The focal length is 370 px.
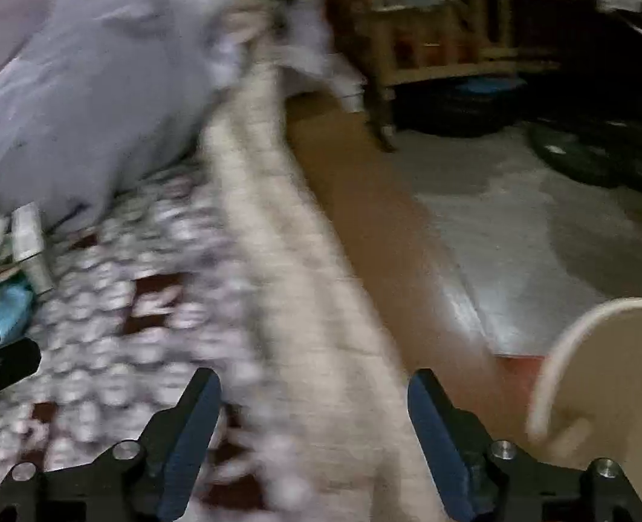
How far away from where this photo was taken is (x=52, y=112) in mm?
285

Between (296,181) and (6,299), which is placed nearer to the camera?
(296,181)

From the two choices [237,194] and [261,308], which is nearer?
[261,308]

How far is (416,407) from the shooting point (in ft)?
0.349

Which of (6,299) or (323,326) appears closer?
(323,326)

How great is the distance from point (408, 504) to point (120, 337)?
0.220m

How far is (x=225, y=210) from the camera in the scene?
22.8cm

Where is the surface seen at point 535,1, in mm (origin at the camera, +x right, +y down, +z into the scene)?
(599, -727, 717)

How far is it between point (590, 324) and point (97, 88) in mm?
451

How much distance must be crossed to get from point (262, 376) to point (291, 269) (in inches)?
2.32

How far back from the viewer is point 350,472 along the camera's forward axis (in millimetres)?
125

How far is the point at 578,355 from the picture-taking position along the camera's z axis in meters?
0.234

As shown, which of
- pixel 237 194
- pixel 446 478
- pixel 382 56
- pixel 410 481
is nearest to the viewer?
pixel 446 478

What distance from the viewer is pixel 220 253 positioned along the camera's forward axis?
226mm

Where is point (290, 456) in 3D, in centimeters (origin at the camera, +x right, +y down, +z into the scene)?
(-1.1, 7.5, 13.0)

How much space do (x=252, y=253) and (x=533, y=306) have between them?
0.647 m

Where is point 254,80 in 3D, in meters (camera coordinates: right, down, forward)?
(-0.056, -0.157, 0.294)

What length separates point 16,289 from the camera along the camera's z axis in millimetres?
277

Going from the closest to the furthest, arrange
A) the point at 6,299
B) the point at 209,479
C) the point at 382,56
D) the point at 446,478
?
the point at 446,478
the point at 209,479
the point at 6,299
the point at 382,56

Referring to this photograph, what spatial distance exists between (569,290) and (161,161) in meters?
0.757

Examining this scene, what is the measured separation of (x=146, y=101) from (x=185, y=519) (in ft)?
0.992

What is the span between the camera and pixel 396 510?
0.114 meters

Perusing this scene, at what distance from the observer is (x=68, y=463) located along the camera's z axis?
0.565 ft
